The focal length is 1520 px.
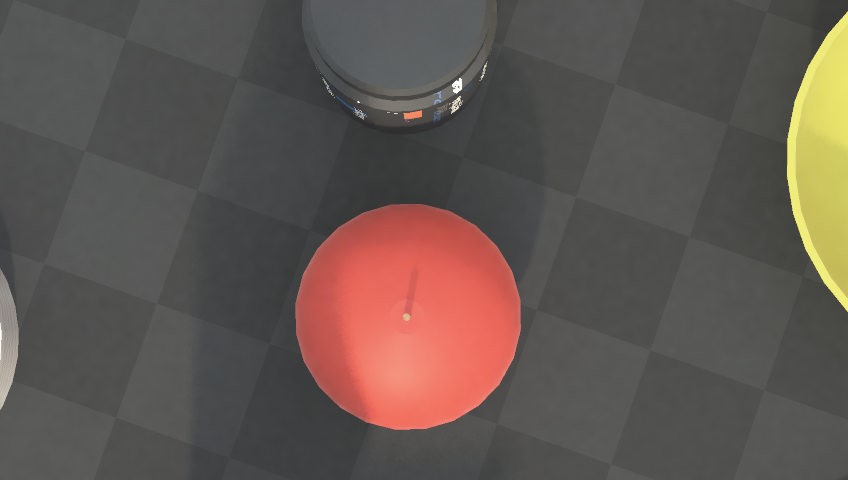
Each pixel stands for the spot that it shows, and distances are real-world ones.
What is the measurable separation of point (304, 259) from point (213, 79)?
0.079 m

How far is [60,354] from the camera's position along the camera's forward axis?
59.0 cm

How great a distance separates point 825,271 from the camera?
1.788 ft

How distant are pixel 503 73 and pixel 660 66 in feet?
0.202

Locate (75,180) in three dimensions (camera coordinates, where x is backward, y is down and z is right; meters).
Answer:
(-0.594, -0.023, -0.136)

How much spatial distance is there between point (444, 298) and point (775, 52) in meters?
0.179

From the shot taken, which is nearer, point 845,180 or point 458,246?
point 458,246

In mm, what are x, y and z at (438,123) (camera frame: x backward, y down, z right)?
(-578, -44, 6)

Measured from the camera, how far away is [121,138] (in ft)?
1.950

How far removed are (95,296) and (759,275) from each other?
0.851 ft

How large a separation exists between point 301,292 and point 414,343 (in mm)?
51

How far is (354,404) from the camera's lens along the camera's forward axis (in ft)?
1.750

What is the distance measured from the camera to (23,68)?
0.596 metres

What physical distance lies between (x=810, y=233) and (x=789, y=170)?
2.6 centimetres

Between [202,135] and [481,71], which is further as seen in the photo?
[202,135]

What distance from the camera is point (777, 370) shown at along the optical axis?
59.0cm

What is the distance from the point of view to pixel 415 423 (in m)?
0.536

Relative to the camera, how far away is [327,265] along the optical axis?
0.530 m

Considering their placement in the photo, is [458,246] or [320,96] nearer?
[458,246]

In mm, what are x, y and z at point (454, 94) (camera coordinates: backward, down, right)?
(-519, -50, 10)

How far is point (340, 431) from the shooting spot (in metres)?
0.589
